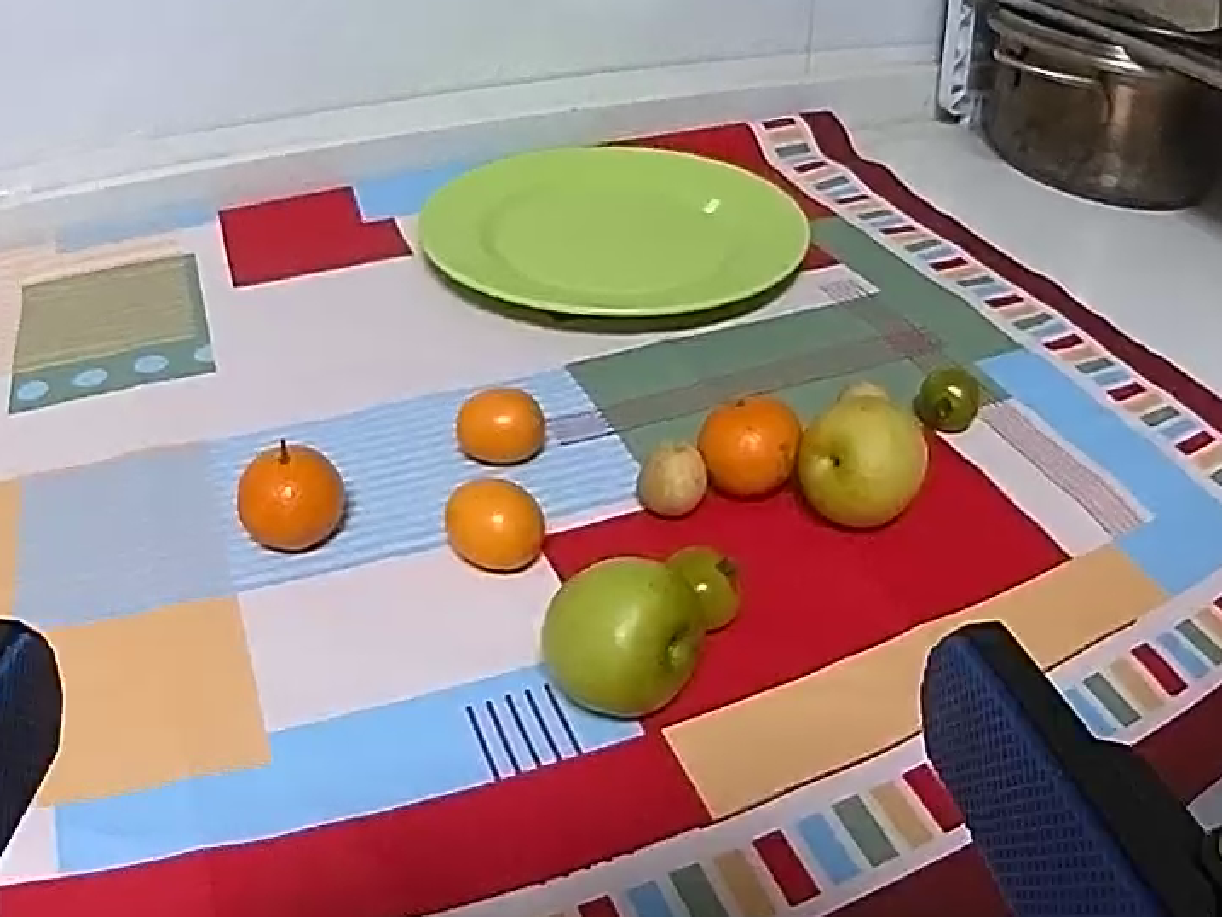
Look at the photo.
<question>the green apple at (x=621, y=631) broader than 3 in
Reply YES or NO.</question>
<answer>NO</answer>
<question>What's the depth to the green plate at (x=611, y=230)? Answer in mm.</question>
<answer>~612 mm</answer>
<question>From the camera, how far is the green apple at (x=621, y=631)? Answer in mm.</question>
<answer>~296 mm</answer>
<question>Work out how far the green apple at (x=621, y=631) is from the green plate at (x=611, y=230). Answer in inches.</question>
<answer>~13.8 in</answer>
